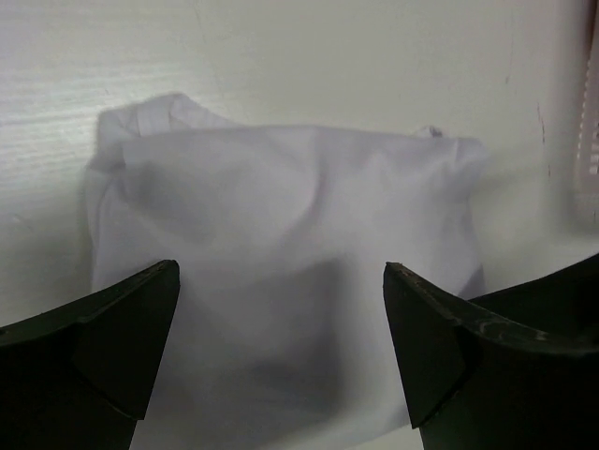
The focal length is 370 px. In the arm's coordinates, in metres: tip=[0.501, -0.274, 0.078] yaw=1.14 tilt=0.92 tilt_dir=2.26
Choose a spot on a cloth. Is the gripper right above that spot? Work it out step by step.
Cloth: pixel (282, 220)
Spot straight below the gripper: (231, 251)
Offset right in the picture ≈ 0.029 m
Offset up in the picture ≈ 0.016 m
Picture right, in the arm's axes = (cos(yaw), sin(yaw)) = (cos(1.14), sin(1.14)) = (0.418, 0.909)
Picture up, in the arm's axes = (-sin(yaw), cos(yaw)) = (-0.909, 0.418)
Move = offset right · picture right + offset up · picture up = 0.029 · (0.418, 0.909) + 0.016 · (-0.909, 0.418) = (-0.002, 0.033) m
New position = tip + move = (0.501, -0.274) + (-0.002, 0.033) = (0.499, -0.241) m
Distance to move = √((-0.002)² + 0.033²) = 0.033 m
Lined up (within 0.02 m)? 0.033 ≥ 0.02, so no
